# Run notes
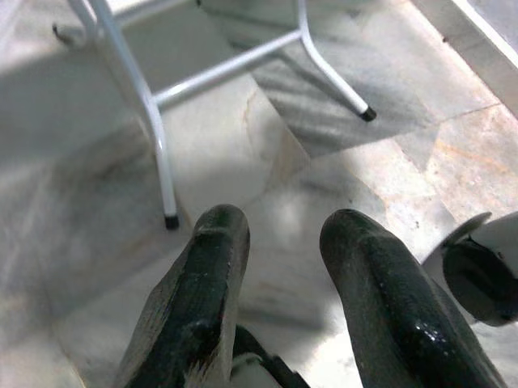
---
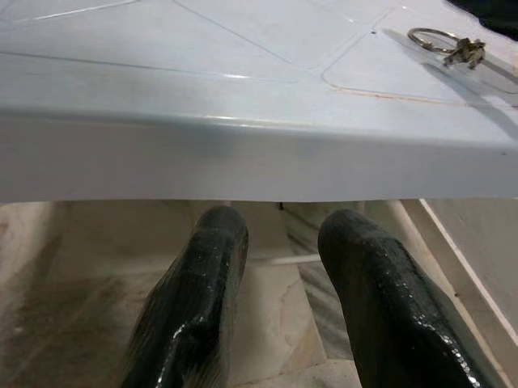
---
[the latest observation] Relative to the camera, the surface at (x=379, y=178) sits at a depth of 160 millimeters.
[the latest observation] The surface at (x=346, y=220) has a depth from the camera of 90 millimeters.
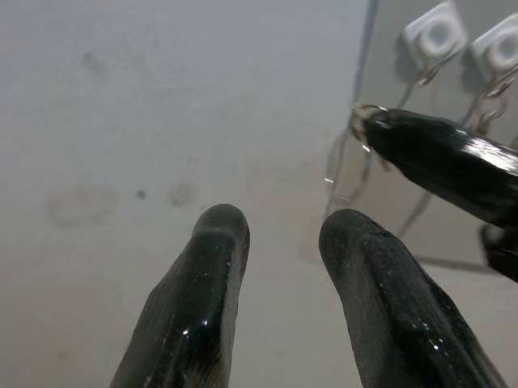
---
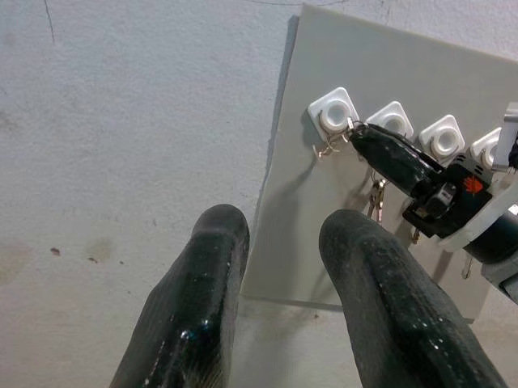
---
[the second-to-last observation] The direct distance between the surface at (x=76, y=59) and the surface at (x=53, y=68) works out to 23 millimeters.
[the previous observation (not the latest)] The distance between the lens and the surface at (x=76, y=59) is 288 millimeters.
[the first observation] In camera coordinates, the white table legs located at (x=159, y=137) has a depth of 637 millimeters.
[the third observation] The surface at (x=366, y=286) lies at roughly 69 millimeters from the camera.
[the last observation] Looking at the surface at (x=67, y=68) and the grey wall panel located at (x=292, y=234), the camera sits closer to the surface at (x=67, y=68).
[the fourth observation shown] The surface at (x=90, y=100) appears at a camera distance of 289 millimeters.
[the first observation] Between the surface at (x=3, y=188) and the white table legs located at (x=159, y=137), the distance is 389 millimeters.
